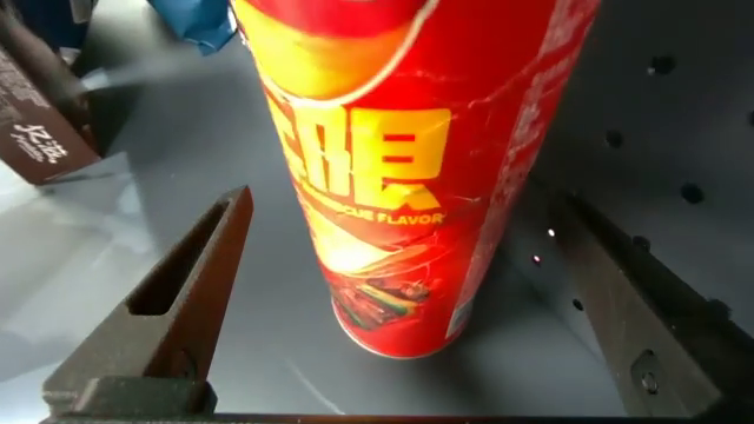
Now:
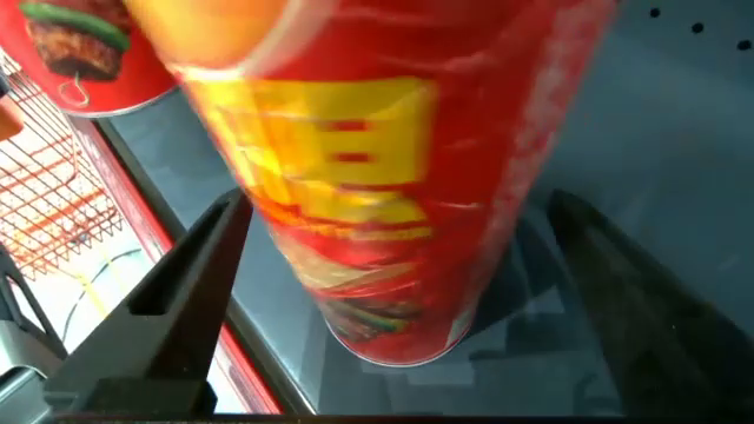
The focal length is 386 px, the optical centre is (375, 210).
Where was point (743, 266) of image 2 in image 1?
out of view
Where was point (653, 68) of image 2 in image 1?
[528, 333]
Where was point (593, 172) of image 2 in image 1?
out of view
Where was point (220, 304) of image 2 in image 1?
on the gripper
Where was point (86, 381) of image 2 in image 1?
on the gripper
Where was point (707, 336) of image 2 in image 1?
on the gripper
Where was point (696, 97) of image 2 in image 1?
[568, 397]
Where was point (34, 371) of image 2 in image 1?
out of view
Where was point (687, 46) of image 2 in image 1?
[568, 325]
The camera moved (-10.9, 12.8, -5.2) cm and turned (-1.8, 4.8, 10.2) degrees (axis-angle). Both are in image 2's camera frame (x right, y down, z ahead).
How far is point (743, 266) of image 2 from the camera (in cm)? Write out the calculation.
In image 1: out of view, so can't triangulate
Depth by eye: about 17.6 cm
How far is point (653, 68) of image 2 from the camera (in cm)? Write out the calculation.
In image 1: (528, 333)
Lens distortion: small
Corrected for the turn = (528, 333) rotated by (1.8, -4.8, -10.2) degrees = (508, 291)
Parallax in y = 291 - 68 = 223 px
Pixels from centre = 291 - 210 = 81 px
Depth = (focal length * move down - pixels from centre * move ahead) / parallax = (386 * 12.8 - 81 * (-5.2)) / 223 = (4940.8 - (-421.2)) / 223 = 5362 / 223 = 24.0 cm
